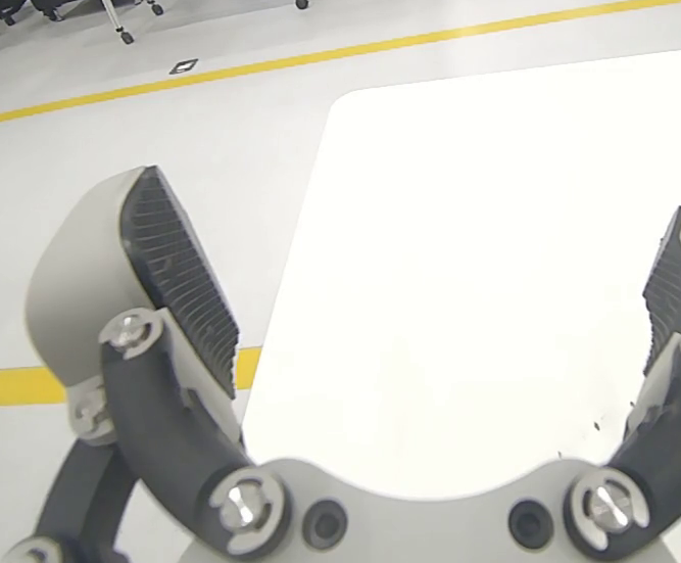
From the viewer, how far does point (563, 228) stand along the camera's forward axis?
1.079 feet

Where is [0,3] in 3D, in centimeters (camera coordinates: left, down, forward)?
(268.2, -214.3, 389.1)

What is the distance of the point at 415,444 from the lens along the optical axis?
0.29 m

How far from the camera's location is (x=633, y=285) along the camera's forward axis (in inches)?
11.41

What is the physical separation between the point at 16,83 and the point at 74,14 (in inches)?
36.55

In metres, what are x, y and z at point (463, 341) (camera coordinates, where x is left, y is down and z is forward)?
(-0.077, 0.039, 0.313)

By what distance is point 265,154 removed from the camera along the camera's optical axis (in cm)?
175.7

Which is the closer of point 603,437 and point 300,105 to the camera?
point 603,437

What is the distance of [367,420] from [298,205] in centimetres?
127.1

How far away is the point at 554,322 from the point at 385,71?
1.79 m

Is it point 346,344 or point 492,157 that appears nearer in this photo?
point 346,344

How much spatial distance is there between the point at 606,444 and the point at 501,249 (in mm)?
140

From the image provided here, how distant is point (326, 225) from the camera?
40.6 cm

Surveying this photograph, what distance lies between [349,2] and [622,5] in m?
1.35

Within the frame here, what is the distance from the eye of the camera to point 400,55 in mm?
1897

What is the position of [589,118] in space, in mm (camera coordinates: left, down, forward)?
(-214, -138, 377)

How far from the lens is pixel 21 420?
1368mm

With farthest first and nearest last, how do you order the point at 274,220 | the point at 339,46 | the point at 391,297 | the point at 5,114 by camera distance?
the point at 5,114 > the point at 339,46 > the point at 274,220 > the point at 391,297

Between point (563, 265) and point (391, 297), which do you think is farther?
point (391, 297)

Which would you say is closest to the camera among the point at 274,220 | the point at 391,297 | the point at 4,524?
the point at 391,297

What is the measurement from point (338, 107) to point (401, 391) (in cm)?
30.7

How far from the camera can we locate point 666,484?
0.214 ft

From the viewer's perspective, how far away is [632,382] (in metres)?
0.26
